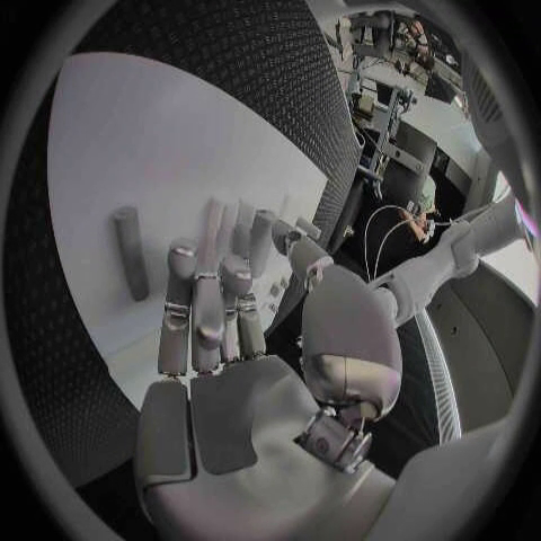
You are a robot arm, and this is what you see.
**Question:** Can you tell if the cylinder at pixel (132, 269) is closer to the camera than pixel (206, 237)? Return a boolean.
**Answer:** true

